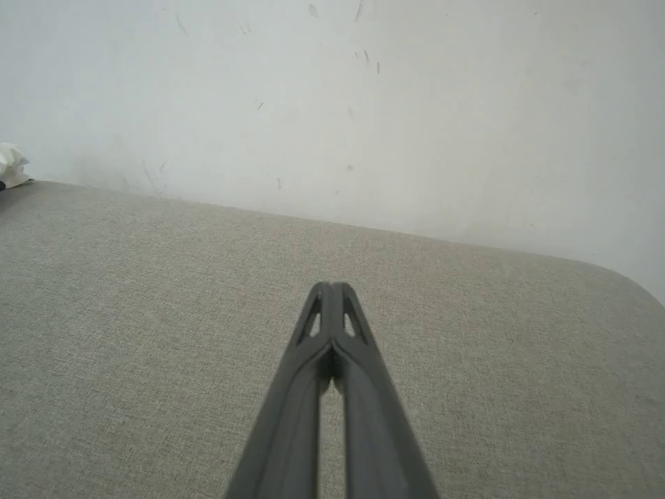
Along the viewing direction, how far away is the spot at pixel x=111, y=334? Answer in centimetres.
=> 27.3cm
Let me know the depth of the spot at pixel x=470, y=167. Answer in centimetres.
=> 52.0cm
What's the camera's distance to the spot at pixel x=145, y=378? Answer in centimetres.
=> 24.6cm
